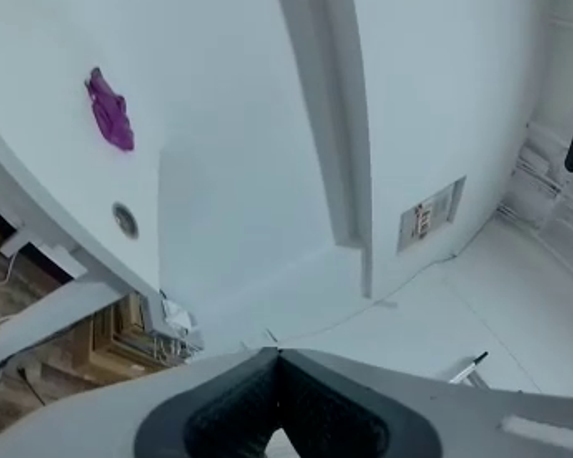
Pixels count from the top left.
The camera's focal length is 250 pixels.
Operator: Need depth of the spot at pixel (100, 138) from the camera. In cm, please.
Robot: Along the camera's viewing axis, the spot at pixel (100, 138) is 37.7 cm out.
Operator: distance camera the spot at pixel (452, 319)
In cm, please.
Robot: From where the picture was taken, the spot at pixel (452, 319) is about 171.3 cm away.
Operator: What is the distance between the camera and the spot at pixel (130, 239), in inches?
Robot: The distance from the camera to the spot at pixel (130, 239) is 13.8 in.
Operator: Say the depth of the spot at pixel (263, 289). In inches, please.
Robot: In camera coordinates, the spot at pixel (263, 289) has a depth of 56.2 in.
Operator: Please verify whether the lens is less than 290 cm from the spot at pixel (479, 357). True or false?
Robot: true
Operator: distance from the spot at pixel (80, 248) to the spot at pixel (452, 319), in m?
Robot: The spot at pixel (452, 319) lies at a distance from the spot at pixel (80, 248) of about 2.230 m.
